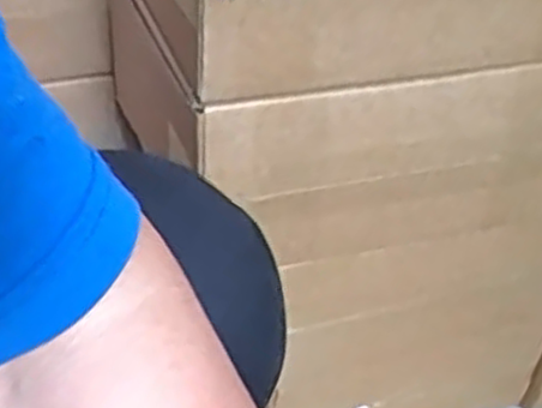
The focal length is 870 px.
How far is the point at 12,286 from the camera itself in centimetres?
20.1

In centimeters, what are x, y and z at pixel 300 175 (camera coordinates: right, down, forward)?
(1.7, -1.7, 50.4)

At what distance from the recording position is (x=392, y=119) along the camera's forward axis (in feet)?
1.637

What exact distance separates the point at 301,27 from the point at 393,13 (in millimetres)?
51

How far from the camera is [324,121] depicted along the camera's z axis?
0.487 meters

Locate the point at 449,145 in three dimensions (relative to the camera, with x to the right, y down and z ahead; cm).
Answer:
(10.5, -3.5, 52.4)

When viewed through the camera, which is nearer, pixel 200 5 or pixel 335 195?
pixel 200 5

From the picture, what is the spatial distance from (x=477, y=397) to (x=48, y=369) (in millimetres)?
597

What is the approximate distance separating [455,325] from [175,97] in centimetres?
30.2

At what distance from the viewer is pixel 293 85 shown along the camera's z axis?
0.469m

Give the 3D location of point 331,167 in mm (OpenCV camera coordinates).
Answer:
(34, -21, 505)

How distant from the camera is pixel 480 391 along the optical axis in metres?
0.746

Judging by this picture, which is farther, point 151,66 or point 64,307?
point 151,66

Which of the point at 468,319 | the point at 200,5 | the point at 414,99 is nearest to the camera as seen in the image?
the point at 200,5

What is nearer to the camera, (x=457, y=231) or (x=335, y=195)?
(x=335, y=195)

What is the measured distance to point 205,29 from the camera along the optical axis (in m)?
0.435

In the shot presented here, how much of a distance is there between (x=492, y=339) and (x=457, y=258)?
121mm

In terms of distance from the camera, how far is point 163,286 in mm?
228

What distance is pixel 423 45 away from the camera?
477mm

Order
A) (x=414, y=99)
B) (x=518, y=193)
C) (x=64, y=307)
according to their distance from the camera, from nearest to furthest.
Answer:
(x=64, y=307) < (x=414, y=99) < (x=518, y=193)

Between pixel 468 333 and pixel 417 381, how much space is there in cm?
5.7

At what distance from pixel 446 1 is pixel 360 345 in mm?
269

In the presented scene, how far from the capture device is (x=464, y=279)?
0.632 m
